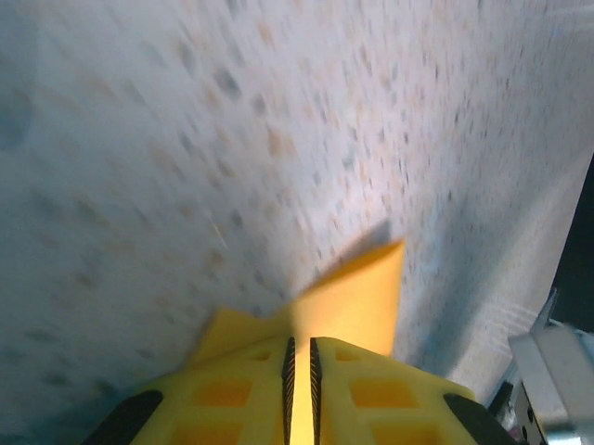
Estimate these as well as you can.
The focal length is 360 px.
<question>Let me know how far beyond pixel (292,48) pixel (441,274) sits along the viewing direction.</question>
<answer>~96 mm</answer>
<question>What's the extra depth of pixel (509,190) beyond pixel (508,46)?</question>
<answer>~61 mm</answer>
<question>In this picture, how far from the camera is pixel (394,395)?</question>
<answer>~67 mm</answer>
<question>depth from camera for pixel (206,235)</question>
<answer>~68 mm</answer>
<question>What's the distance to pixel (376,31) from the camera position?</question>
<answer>~85 mm</answer>
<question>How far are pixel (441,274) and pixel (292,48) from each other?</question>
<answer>~130 mm</answer>
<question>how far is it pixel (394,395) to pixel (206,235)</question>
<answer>~46 mm</answer>
